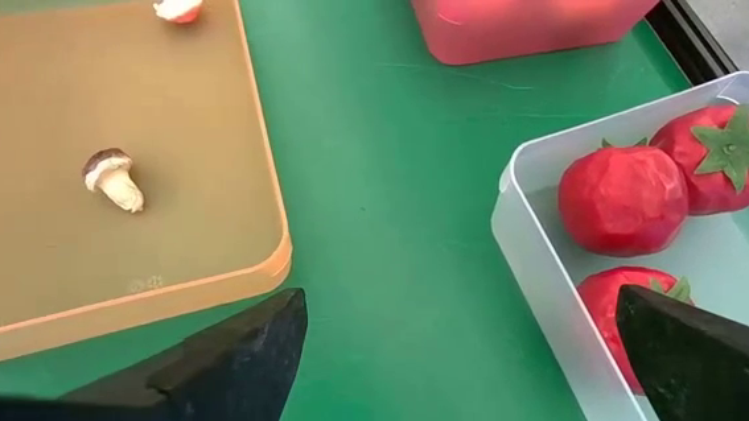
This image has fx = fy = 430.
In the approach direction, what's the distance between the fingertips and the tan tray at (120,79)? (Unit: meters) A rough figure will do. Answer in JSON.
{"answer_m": 0.20}
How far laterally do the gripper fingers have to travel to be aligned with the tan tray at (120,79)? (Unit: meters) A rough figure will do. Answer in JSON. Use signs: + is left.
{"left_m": 0.21}
